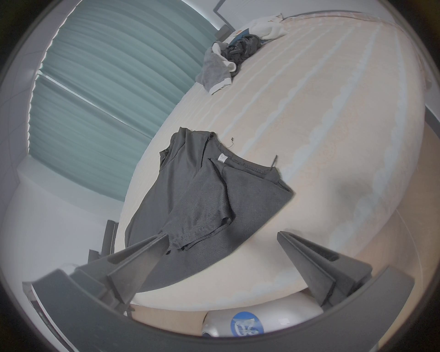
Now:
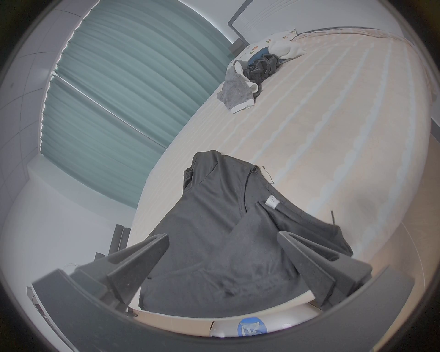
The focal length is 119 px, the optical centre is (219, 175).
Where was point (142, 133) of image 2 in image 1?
[128, 125]
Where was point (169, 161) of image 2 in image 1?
[153, 150]
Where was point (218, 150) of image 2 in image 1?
[193, 131]
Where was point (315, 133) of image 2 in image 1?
[288, 98]
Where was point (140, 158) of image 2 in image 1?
[126, 151]
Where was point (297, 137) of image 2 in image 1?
[269, 105]
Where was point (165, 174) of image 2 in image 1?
[148, 163]
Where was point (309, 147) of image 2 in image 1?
[281, 113]
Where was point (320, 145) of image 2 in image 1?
[293, 109]
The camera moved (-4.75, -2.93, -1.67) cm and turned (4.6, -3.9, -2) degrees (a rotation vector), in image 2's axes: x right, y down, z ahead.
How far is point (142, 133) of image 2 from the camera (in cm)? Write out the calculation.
In image 1: (128, 125)
Lens distortion: too large to triangulate
Depth ≈ 144.3 cm
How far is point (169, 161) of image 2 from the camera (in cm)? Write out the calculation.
In image 1: (153, 150)
Lens distortion: too large to triangulate
Depth ≈ 86.4 cm
